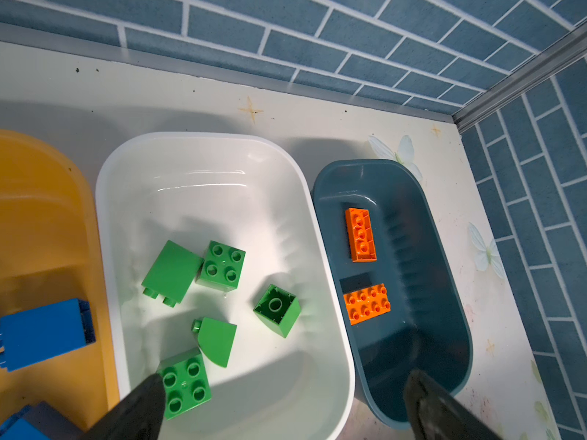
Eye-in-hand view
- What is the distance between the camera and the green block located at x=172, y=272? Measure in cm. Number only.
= 20
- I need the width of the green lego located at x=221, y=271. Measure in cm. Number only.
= 3
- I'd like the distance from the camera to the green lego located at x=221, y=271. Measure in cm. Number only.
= 20
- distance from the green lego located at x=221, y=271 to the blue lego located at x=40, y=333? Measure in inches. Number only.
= 5
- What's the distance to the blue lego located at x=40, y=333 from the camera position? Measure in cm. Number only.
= 16
